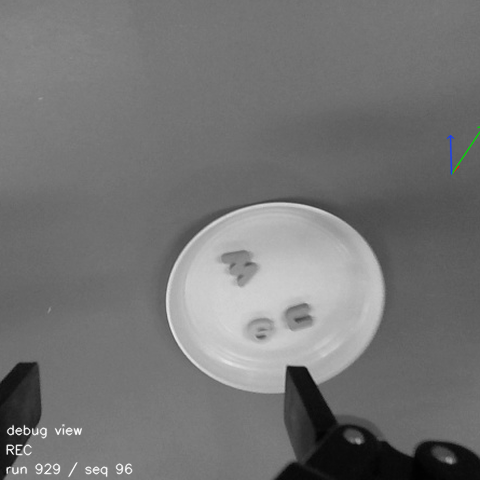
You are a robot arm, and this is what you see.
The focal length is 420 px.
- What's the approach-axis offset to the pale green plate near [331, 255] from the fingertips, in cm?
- Roughly 22.0 cm.
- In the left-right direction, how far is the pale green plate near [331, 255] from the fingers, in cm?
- Best guess: 14.0 cm to the right.
